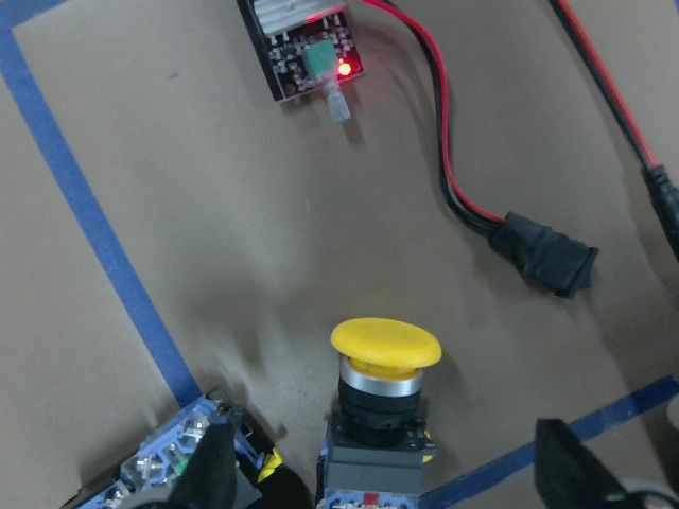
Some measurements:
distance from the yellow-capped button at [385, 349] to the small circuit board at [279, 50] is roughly 11.2 centimeters
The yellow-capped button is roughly 3.7 centimeters across.
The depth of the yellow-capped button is 16.3 centimeters.
